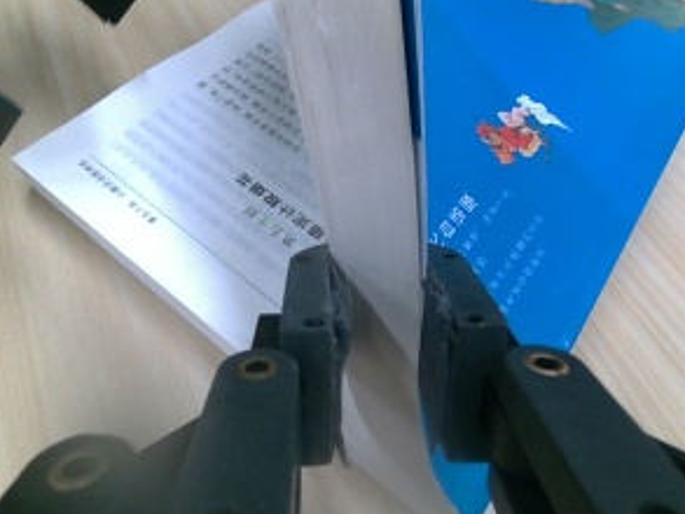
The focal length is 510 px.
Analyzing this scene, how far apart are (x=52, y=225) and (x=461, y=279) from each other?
14.9 cm

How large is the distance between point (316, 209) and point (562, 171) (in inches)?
3.89

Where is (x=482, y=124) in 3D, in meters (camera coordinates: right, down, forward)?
(0.056, -0.053, 0.203)

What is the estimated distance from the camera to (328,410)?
0.249 ft

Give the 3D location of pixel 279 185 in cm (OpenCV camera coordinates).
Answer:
(-2.2, -2.4, 17.4)

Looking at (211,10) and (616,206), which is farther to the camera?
(211,10)

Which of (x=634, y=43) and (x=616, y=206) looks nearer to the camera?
(x=616, y=206)

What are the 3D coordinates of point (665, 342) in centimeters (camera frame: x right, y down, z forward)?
(10.8, 2.9, 17.2)

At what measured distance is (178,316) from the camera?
161 mm

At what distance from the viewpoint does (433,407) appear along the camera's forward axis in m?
0.09

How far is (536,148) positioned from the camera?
0.662ft

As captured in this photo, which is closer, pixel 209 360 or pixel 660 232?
pixel 209 360

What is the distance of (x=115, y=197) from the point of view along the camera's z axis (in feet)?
0.54

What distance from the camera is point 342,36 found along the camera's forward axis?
0.246 feet

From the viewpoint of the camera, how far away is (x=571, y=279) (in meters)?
0.18

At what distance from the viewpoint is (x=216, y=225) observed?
0.538ft

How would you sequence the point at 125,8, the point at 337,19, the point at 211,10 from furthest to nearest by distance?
the point at 211,10 > the point at 125,8 > the point at 337,19

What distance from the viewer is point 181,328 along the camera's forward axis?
15.9 centimetres

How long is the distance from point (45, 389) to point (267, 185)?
9.2cm

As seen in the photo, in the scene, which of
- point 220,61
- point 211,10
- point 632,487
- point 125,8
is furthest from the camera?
point 211,10

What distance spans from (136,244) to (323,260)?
84mm

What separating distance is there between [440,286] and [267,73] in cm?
14.4

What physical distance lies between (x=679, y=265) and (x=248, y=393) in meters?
0.18
